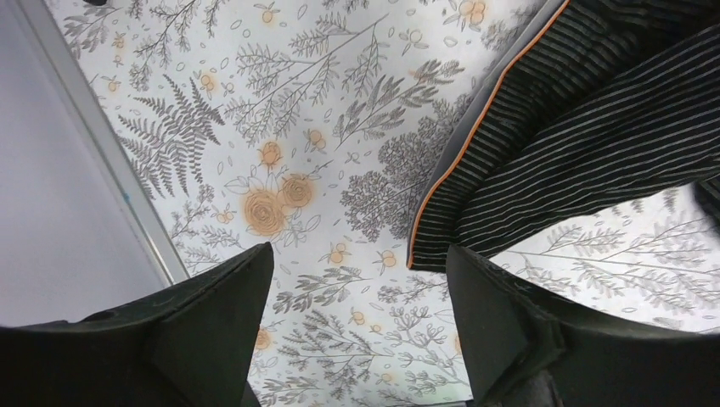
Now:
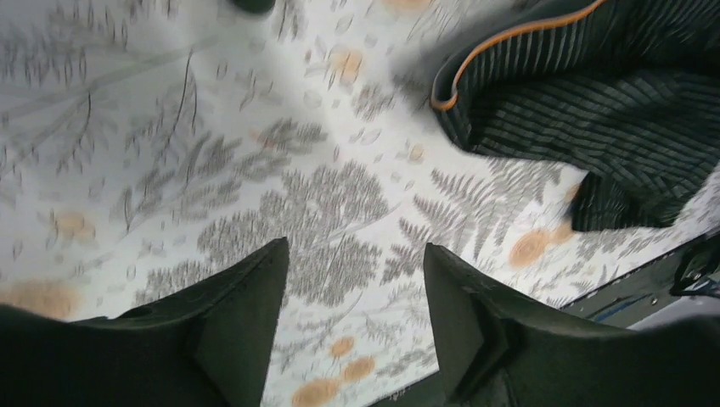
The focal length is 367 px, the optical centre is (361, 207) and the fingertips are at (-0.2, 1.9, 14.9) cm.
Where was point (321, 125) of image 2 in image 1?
[459, 60]
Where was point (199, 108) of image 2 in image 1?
[378, 59]
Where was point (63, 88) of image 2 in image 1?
[318, 56]
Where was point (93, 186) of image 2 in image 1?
[326, 114]
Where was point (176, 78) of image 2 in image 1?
[367, 41]
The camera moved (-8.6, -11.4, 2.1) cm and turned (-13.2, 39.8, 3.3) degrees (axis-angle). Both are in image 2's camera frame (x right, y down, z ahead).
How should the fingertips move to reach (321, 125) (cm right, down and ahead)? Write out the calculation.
Match in image 1: (459, 60)
Lens distortion: small
Corrected for the turn = (459, 60) rotated by (13.2, -39.8, -3.3) degrees = (170, -68)
Disparity in y = -68 - 125 = -193 px
Pixels from centre = -68 - 207 = -275 px
Depth = (focal length × move down - pixels from centre × move ahead) / disparity = (367 × (-11.4) - (-275) × 2.1) / (-193) = (-4183.8 - (-577.5)) / (-193) = -3606.3 / (-193) = 18.7 cm
Right of the camera = (x - centre x) × depth / focal length = (321 - 361) × 18.7 / 367 = -2.0 cm
Down from the camera = (y - centre y) × depth / focal length = (125 - 207) × 18.7 / 367 = -4.2 cm
From the fingertips = (right, down, depth) - fingertips = (-2.0, -4.2, 18.7) - (-0.2, 1.9, 14.9) = (-1.8, -6.1, 3.8) cm
Between the fingers? no
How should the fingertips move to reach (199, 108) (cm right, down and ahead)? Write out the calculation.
Match in image 1: (378, 59)
Lens distortion: small
Corrected for the turn = (378, 59) rotated by (13.2, -39.8, -3.3) degrees = (40, -111)
Disparity in y = -111 - 108 = -219 px
Pixels from centre = -111 - 207 = -318 px
Depth = (focal length × move down - pixels from centre × move ahead) / disparity = (367 × (-11.4) - (-318) × 2.1) / (-219) = (-4183.8 - (-667.8)) / (-219) = -3516 / (-219) = 16.1 cm
Right of the camera ≈ -7.2 cm
Down from the camera ≈ -4.4 cm
From the fingertips = (right, down, depth) - fingertips = (-7.2, -4.4, 16.1) - (-0.2, 1.9, 14.9) = (-7.0, -6.3, 1.2) cm
Between the fingers? no
